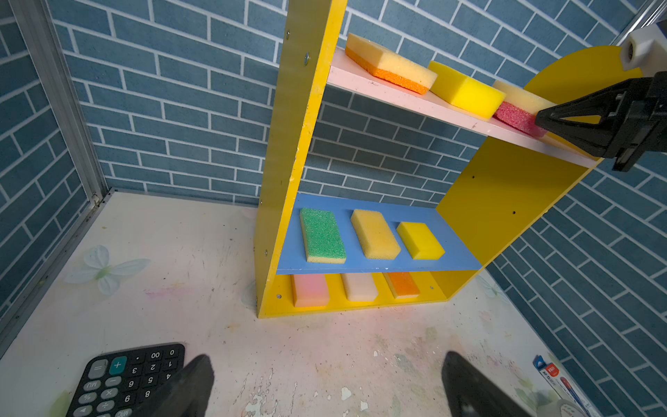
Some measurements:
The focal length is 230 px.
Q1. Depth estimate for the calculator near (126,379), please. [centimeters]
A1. 32.5 centimeters

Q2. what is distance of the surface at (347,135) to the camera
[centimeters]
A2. 61.6 centimeters

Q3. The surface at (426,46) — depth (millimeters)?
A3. 517 millimeters

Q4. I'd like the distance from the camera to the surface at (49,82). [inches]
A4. 16.4 inches

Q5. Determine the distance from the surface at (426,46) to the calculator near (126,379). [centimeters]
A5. 78.4 centimeters

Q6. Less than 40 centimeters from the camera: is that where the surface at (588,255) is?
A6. No

